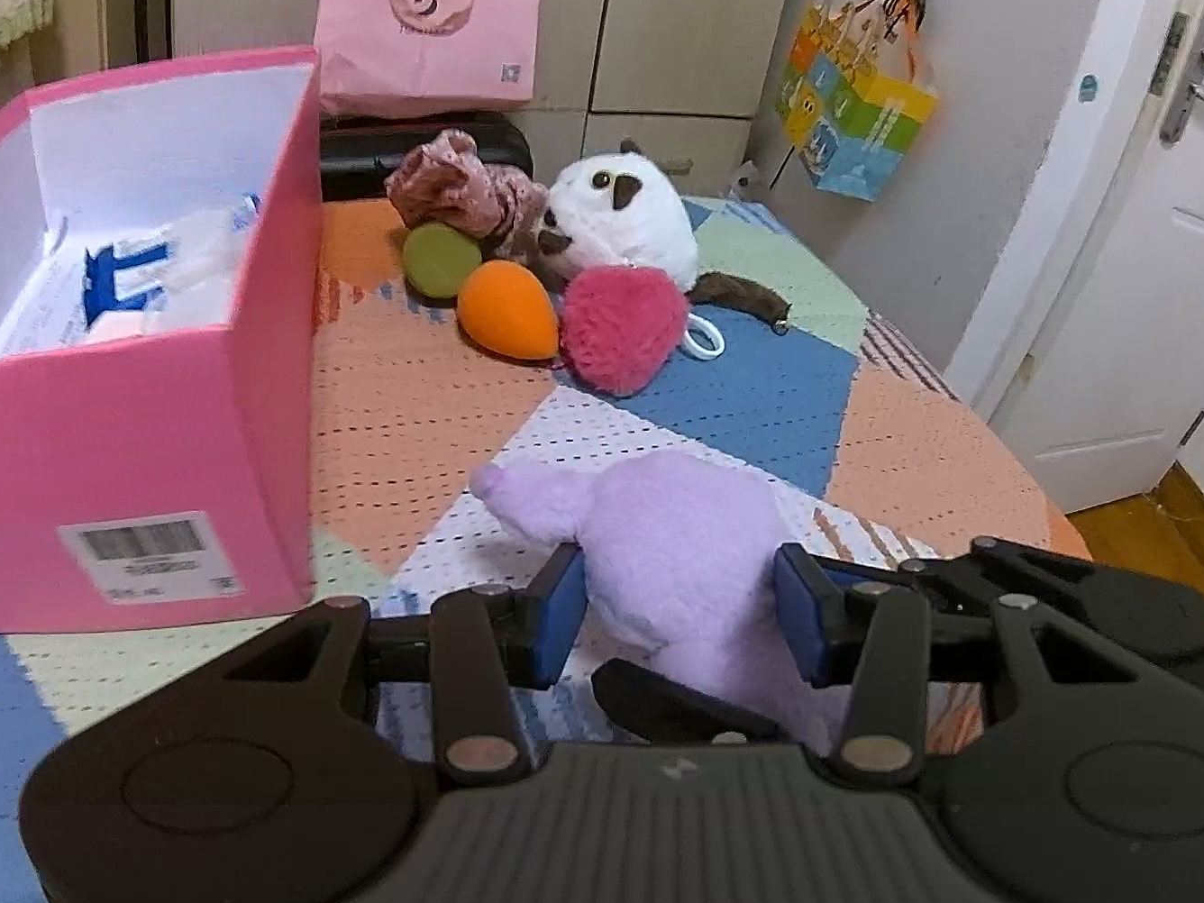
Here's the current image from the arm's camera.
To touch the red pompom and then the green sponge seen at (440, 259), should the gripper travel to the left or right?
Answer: left
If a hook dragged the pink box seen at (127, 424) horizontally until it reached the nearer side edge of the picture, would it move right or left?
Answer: left
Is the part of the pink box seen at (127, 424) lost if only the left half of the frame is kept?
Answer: no
